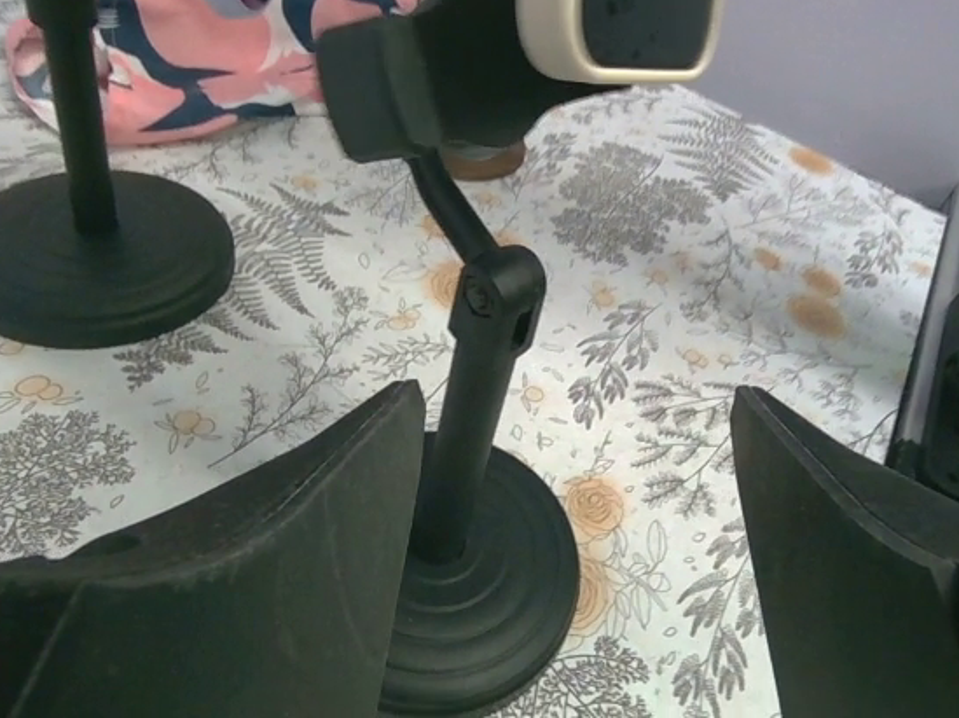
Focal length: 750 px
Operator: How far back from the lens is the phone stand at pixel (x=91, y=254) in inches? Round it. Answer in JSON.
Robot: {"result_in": 13}
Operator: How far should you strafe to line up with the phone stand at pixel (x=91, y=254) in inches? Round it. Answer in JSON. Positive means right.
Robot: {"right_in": -9}
